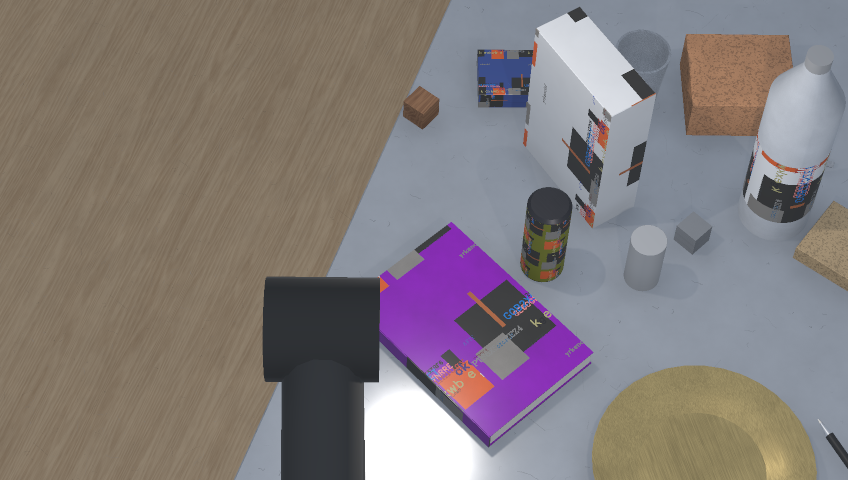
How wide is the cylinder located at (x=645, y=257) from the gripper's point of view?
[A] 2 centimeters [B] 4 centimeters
B
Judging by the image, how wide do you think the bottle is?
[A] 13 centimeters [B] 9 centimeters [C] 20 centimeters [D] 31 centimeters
B
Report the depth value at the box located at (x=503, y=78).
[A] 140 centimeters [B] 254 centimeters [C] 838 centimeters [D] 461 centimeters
B
